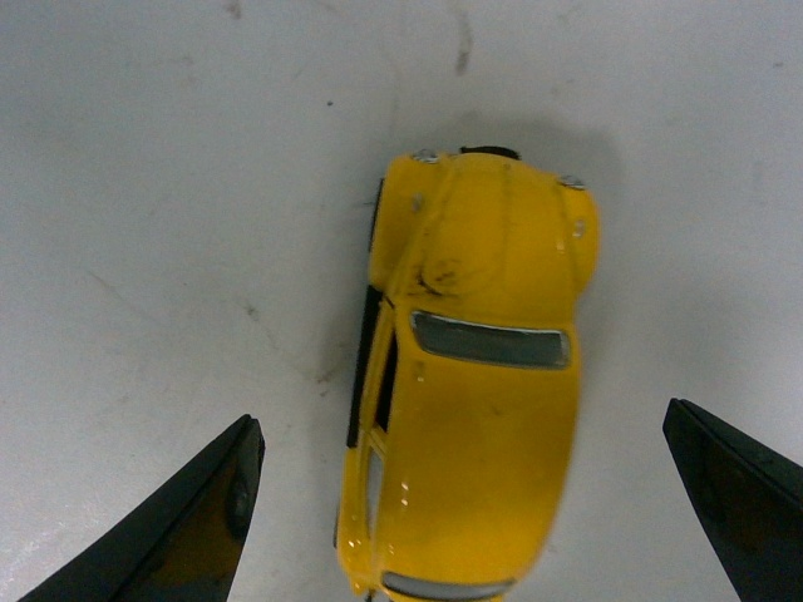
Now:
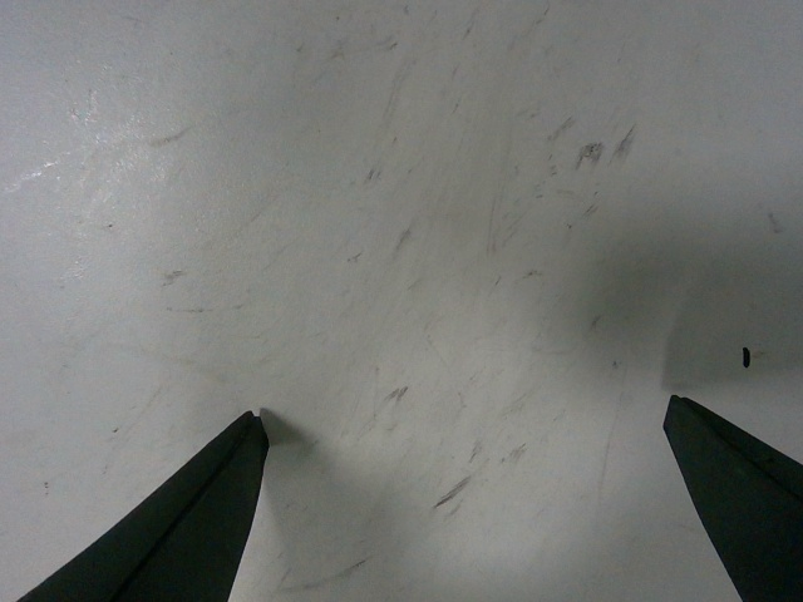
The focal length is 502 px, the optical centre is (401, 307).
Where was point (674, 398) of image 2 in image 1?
on the gripper
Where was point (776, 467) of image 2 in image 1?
on the gripper
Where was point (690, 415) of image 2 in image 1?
on the gripper
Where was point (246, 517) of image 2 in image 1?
on the gripper
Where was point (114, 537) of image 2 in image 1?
on the gripper
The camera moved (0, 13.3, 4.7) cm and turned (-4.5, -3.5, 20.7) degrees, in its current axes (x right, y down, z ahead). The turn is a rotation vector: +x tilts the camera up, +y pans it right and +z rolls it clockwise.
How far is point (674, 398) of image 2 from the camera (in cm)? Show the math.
Same point in image 1: it moves with the camera, so can't triangulate
Estimated depth ≈ 9.3 cm
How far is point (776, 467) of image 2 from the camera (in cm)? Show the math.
Same point in image 1: it moves with the camera, so can't triangulate
Estimated depth ≈ 7.6 cm
